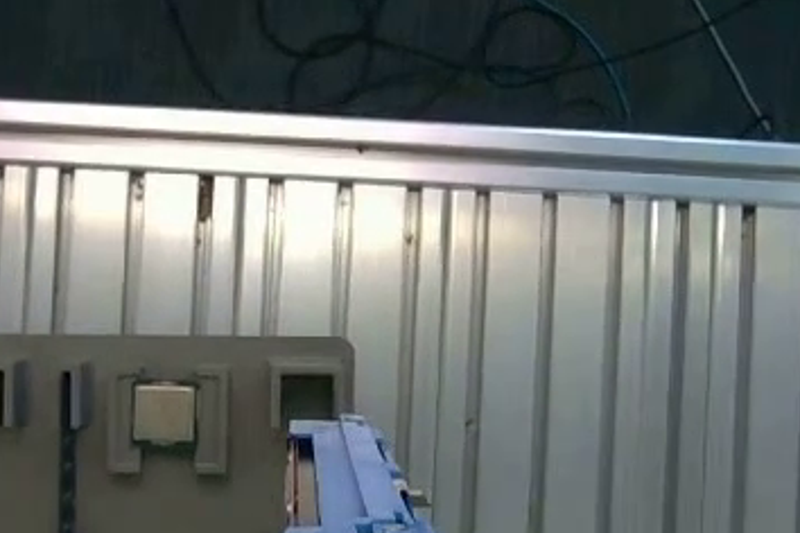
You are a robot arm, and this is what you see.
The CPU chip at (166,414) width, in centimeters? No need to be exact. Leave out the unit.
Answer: 3
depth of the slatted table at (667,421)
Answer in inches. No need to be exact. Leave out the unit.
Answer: 21
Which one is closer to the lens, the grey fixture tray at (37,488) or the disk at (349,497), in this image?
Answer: disk
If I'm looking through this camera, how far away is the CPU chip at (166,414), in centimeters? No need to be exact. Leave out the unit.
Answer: 49
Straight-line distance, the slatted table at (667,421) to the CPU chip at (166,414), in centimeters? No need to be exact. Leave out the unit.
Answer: 29
